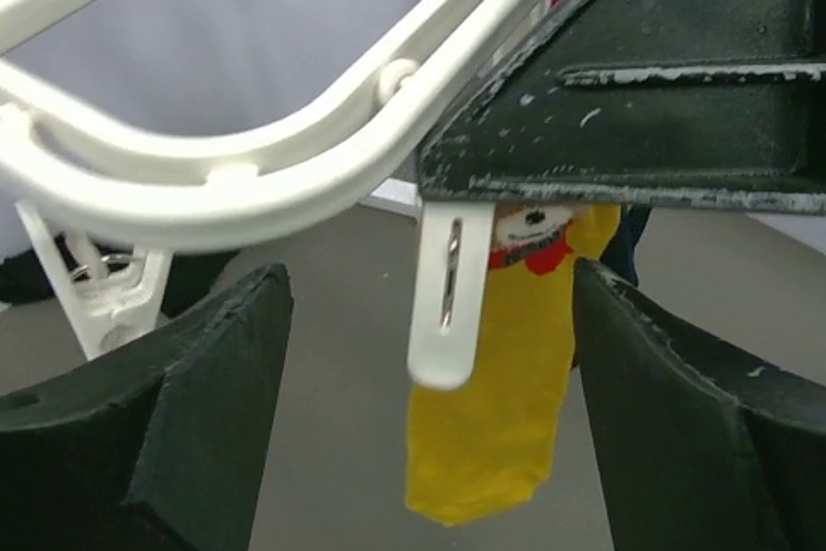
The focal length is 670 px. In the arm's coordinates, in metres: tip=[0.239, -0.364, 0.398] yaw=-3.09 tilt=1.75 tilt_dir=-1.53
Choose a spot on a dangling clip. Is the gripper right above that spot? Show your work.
Dangling clip: pixel (447, 291)
Spot straight below the gripper: (428, 277)
Offset right in the picture ~ 0.004 m
Offset up in the picture ~ -0.005 m
Picture right, in the arm's axes = (cos(yaw), sin(yaw)) = (cos(-3.09), sin(-3.09)) = (-0.999, -0.052)
Picture up, in the arm's axes = (-sin(yaw), cos(yaw)) = (0.052, -0.999)
Move = offset right * picture right + offset up * picture up = 0.004 * (-0.999, -0.052) + (-0.005) * (0.052, -0.999) = (-0.004, 0.005) m
Goal = tip + move = (0.239, -0.364) + (-0.004, 0.005) = (0.235, -0.359) m
Length of the move = sqrt((-0.004)**2 + 0.005**2) = 0.006 m
Lined up (within 0.02 m)? 0.006 < 0.02, so yes
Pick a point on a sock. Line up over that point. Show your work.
Sock: pixel (505, 404)
Spot straight below the gripper: (428, 277)
Offset right in the picture ~ 0.029 m
Offset up in the picture ~ 0.076 m (as if seen from straight overhead; perspective puts the point's pixel below the landing spot)
Picture right, in the arm's axes = (cos(yaw), sin(yaw)) = (cos(-3.09), sin(-3.09)) = (-0.999, -0.052)
Picture up, in the arm's axes = (-sin(yaw), cos(yaw)) = (0.052, -0.999)
Move = offset right * picture right + offset up * picture up = 0.029 * (-0.999, -0.052) + 0.076 * (0.052, -0.999) = (-0.025, -0.077) m
Goal = tip + move = (0.239, -0.364) + (-0.025, -0.077) = (0.214, -0.441) m
Length of the move = sqrt((-0.025)**2 + (-0.077)**2) = 0.081 m
Lined up before moving (within 0.02 m)? 0.081 >= 0.02, so no
